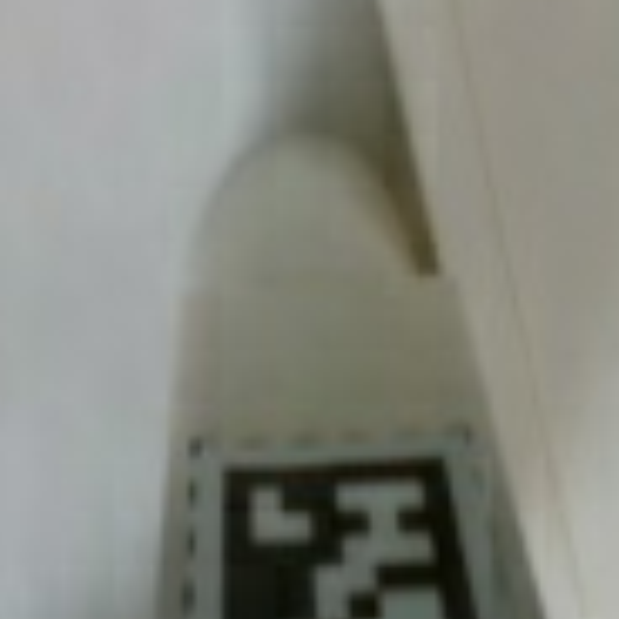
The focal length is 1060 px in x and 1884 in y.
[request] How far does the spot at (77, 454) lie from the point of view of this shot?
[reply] about 5.8 inches
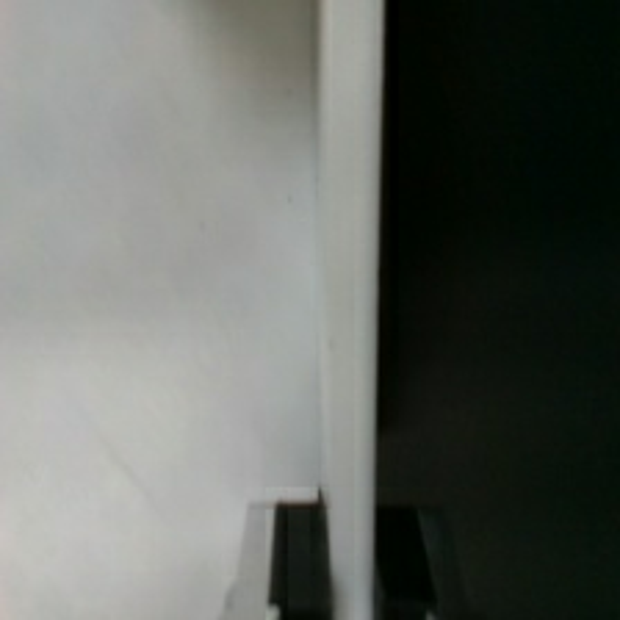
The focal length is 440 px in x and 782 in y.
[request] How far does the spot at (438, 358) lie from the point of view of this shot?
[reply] about 5.6 inches
